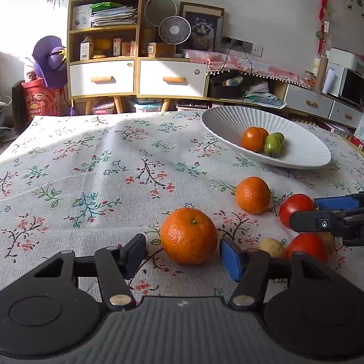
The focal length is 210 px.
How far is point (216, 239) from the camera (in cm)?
14.3
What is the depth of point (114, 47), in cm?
91.1
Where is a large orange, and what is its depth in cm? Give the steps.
Position in the image: (189, 235)
Endpoints: (163, 223), (215, 250)
Apparent size = √((215 - 163)² + (250 - 223)²) = 59 px
Real size ≈ 4.1 cm
Depth = focal length × real size / apparent size = 210 × 4.1 / 59 = 14.6 cm
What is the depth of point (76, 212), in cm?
17.5
